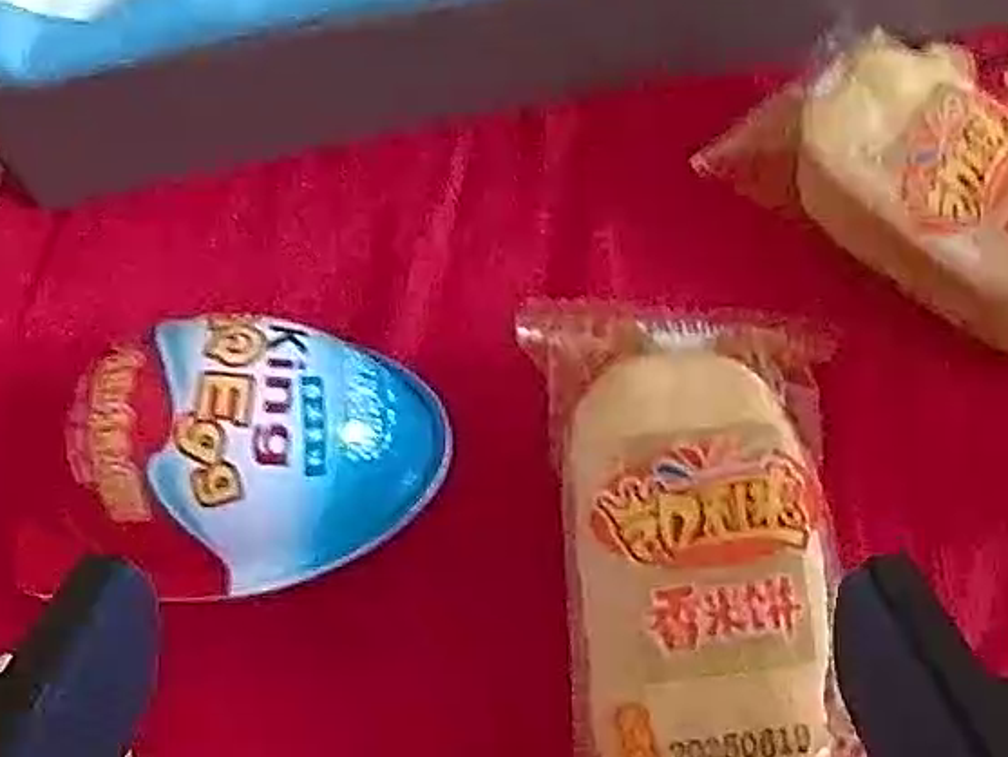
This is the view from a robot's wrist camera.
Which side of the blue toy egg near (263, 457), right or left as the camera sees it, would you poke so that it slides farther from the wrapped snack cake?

right

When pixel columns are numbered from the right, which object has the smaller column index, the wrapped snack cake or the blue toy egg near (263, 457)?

the wrapped snack cake

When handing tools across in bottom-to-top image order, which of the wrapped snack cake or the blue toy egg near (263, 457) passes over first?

the wrapped snack cake

